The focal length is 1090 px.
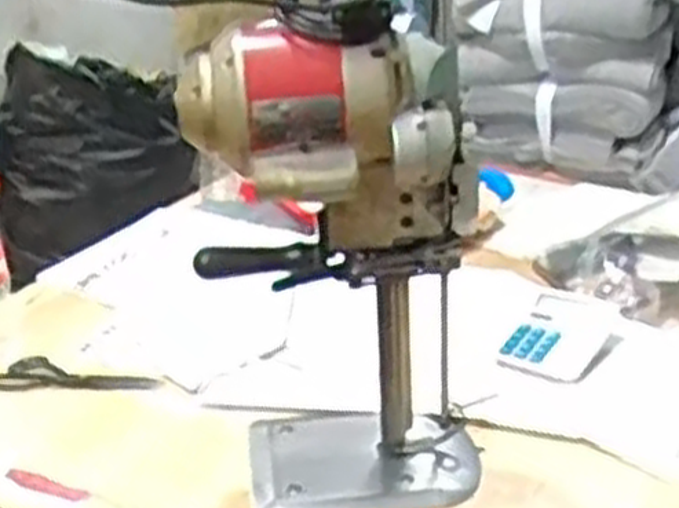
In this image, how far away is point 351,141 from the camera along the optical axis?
3.404 feet

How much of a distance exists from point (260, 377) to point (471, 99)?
90.5cm

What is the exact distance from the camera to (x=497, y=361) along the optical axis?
1415 mm

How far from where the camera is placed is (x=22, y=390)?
1432 millimetres

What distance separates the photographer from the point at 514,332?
1.453 meters

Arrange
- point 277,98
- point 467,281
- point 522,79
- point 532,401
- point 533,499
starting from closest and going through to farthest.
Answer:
point 277,98 < point 533,499 < point 532,401 < point 467,281 < point 522,79

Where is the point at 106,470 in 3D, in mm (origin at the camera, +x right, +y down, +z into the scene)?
(-270, 251, 1286)

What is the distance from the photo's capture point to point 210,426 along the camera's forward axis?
1339 mm

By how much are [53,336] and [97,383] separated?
0.137 metres

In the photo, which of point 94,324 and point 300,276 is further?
point 94,324

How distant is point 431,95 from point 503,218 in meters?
0.837

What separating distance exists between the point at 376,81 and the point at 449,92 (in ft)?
0.332

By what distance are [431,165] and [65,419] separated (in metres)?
0.612

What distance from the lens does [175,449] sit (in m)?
1.303

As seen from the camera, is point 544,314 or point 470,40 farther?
point 470,40

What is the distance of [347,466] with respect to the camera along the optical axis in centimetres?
124.4

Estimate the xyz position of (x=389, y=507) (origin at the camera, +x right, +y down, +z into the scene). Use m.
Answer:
(0.053, 0.272, 1.190)

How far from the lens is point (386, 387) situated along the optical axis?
1.276 m

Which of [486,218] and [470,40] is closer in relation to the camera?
[486,218]

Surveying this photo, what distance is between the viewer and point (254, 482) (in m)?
1.210

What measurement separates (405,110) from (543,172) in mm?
1215

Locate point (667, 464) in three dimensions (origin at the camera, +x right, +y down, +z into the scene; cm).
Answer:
(37.3, 23.9, 125.3)

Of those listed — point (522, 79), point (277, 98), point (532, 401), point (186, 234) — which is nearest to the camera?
point (277, 98)
